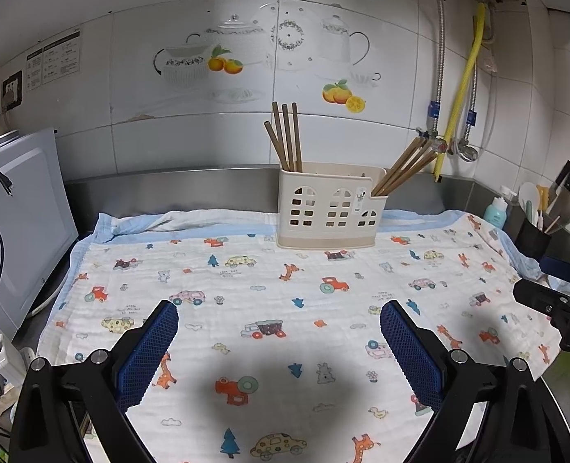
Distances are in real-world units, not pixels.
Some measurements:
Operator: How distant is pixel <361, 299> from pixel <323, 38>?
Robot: 48.4 cm
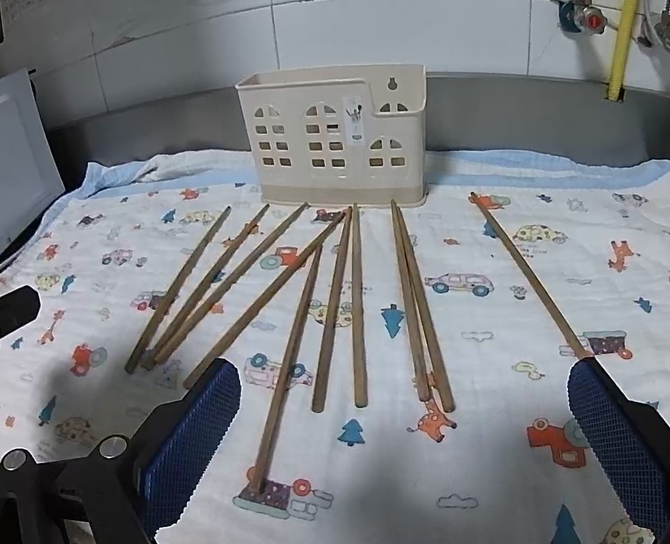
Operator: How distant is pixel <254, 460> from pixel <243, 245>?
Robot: 23.4 cm
